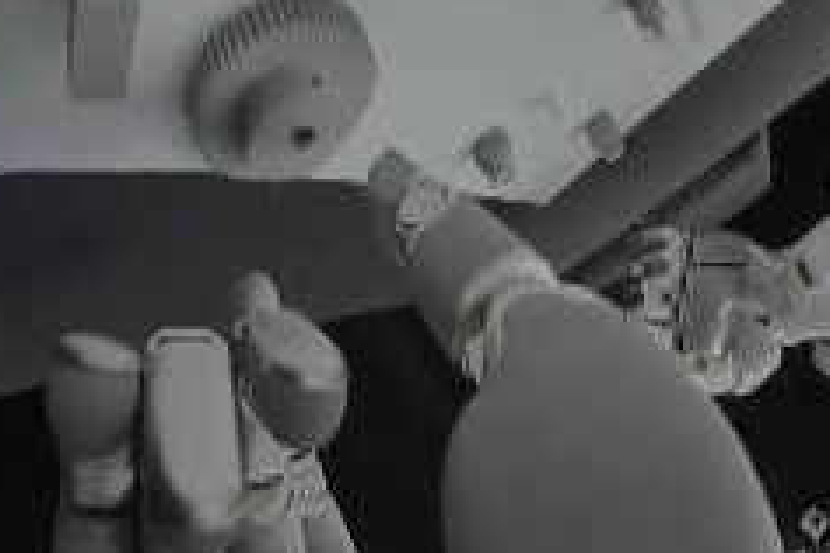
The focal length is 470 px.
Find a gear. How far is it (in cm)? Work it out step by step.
Position in the image: (281, 75)
Edge pixels: (206, 157), (352, 11)
Apparent span = √((352 − 206)² + (157 − 11)²) = 206 px
True span ≈ 5.8 cm
Distance from the camera = focal length × true span / apparent span = 470 × 5.8 / 206 = 13.2 cm
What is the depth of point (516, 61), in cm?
19.4
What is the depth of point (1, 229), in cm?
13.9
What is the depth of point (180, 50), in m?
0.118
